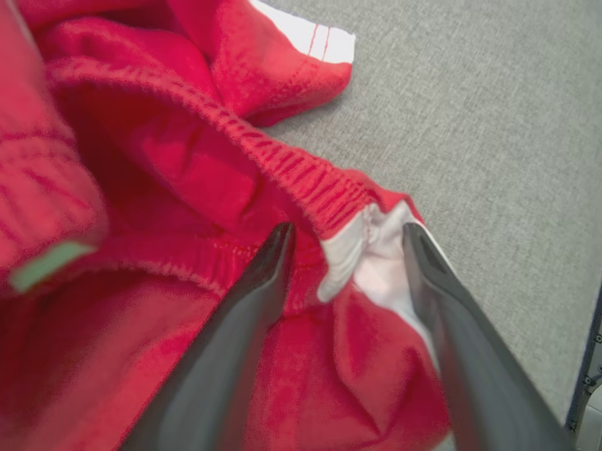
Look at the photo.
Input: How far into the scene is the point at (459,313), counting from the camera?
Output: about 7.0 cm
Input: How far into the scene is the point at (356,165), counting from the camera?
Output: about 10.6 cm
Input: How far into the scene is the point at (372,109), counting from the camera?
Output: about 11.3 cm
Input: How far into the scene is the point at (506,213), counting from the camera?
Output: about 10.7 cm
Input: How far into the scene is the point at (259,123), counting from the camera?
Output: about 10.8 cm
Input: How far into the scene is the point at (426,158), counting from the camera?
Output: about 10.9 cm
